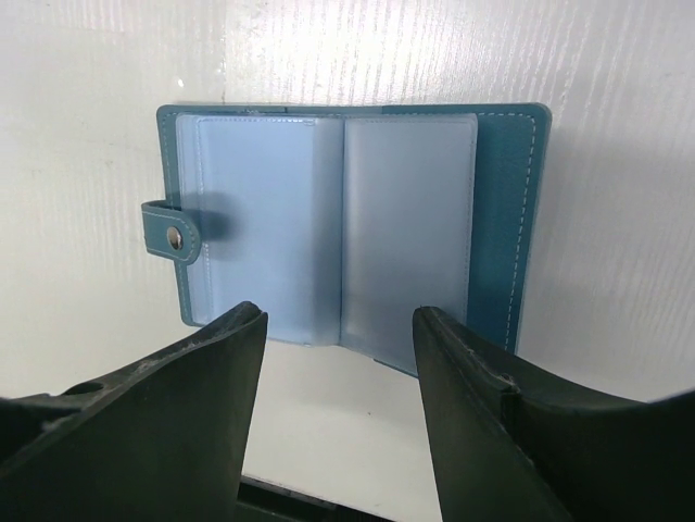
[INFO] the surface at (513, 183) depth (from camera): 13.1 centimeters
[INFO] line length the surface at (513, 183) to the surface at (379, 124): 4.9 centimeters
[INFO] sensor-to-surface at (113, 45) distance: 18.4 centimeters
[INFO] distance camera to the surface at (379, 124): 14.5 centimeters
[INFO] the surface at (618, 139) to the surface at (483, 269) straight line: 7.4 centimeters
